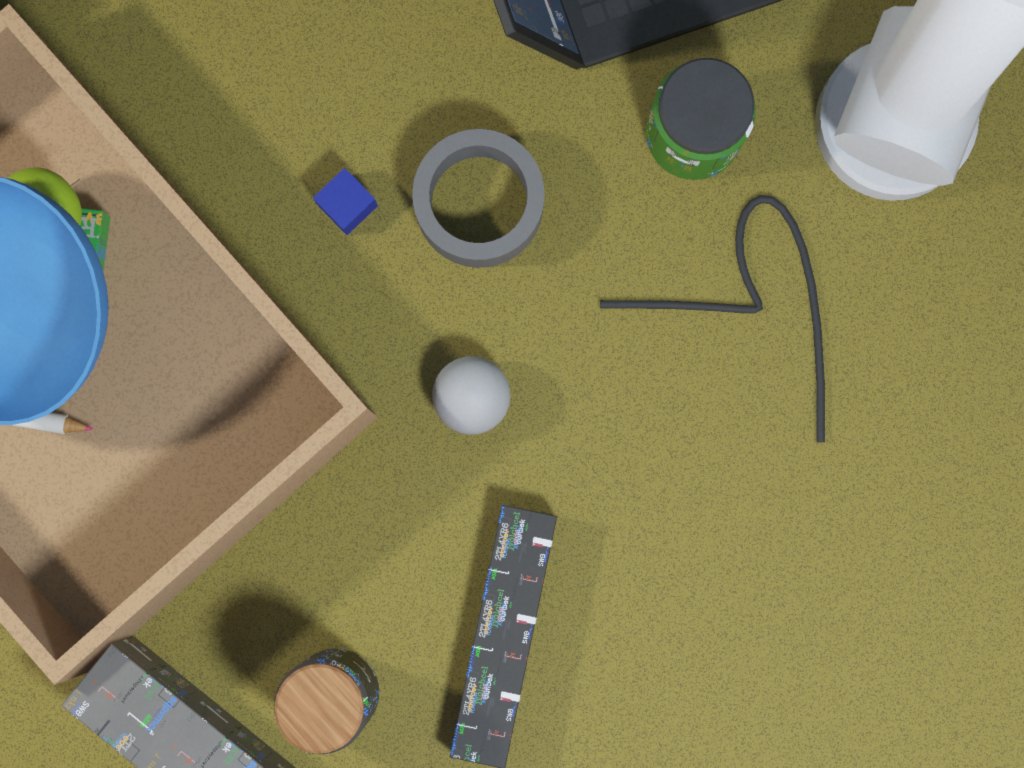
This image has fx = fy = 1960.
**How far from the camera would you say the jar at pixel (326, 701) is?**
139cm

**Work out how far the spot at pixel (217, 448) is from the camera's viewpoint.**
154cm

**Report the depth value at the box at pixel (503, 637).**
149cm

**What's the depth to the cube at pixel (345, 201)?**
152cm

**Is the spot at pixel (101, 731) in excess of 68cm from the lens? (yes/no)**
Yes

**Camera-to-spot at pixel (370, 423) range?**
154cm

